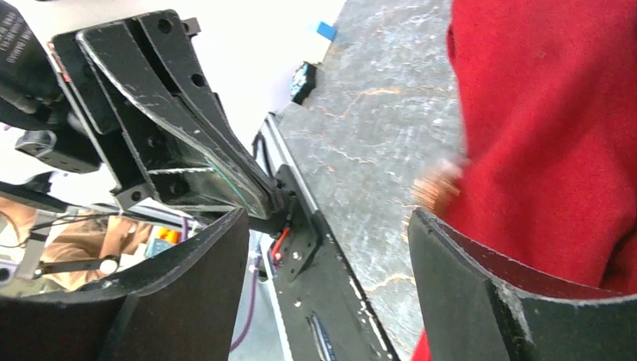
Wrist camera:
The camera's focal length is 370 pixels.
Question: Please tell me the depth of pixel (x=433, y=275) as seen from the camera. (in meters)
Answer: About 0.111 m

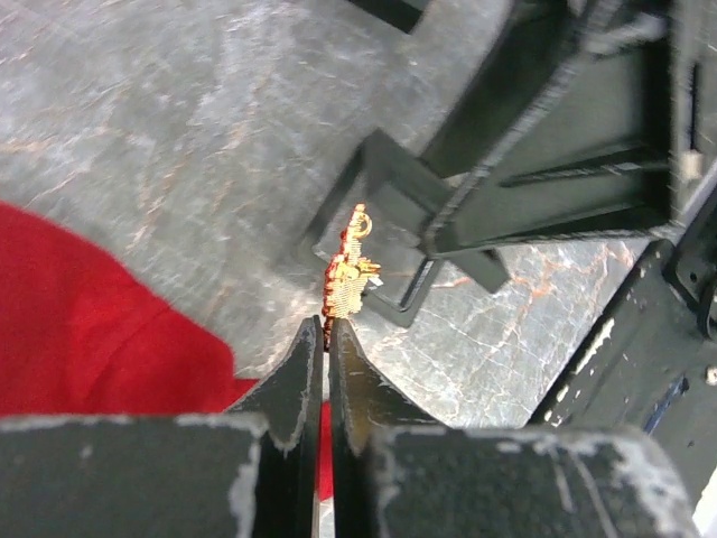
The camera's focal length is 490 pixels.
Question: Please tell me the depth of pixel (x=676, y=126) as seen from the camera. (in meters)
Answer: About 0.139 m

